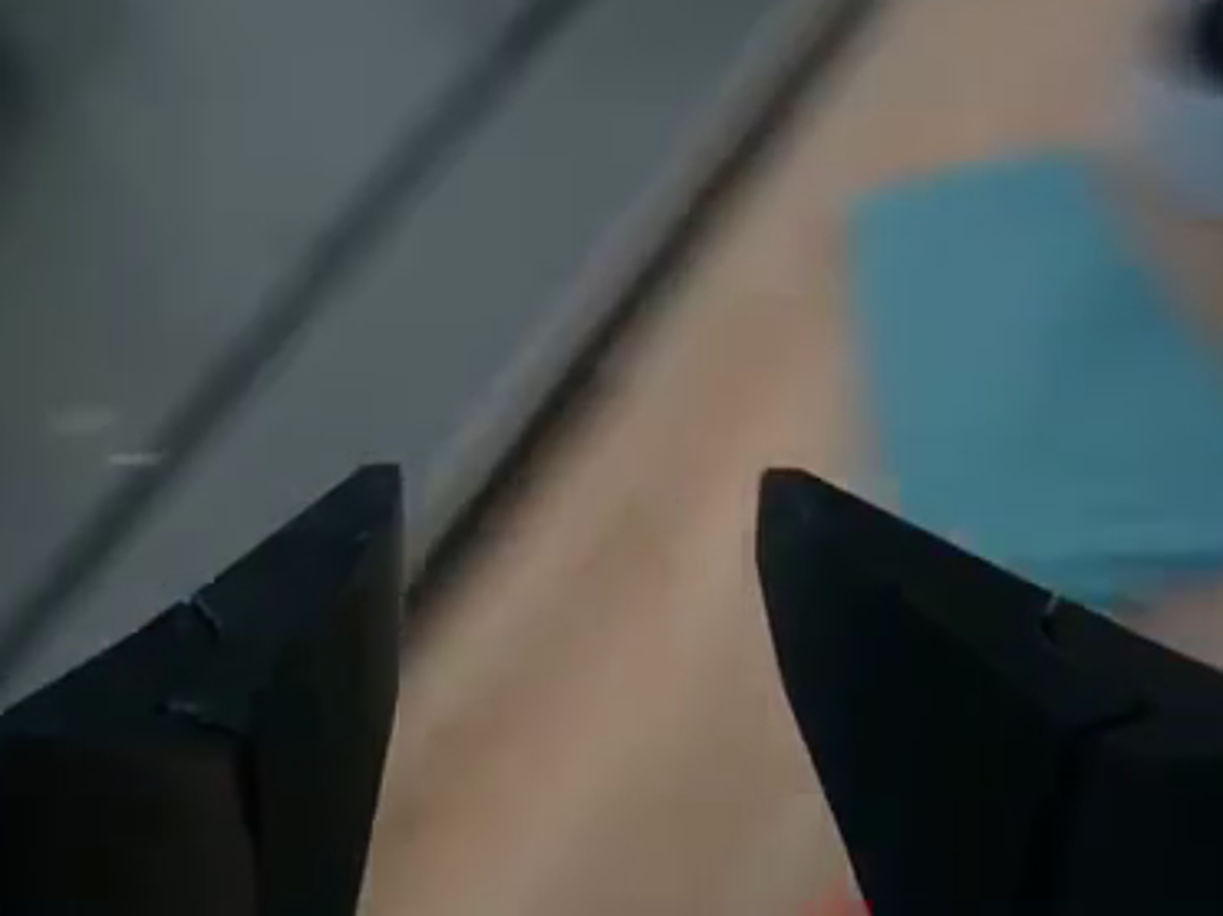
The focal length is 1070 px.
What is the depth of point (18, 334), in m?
2.065
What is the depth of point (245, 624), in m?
0.072
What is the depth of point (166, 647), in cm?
6.9
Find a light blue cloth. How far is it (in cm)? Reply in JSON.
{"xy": [1082, 453], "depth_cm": 45.0}
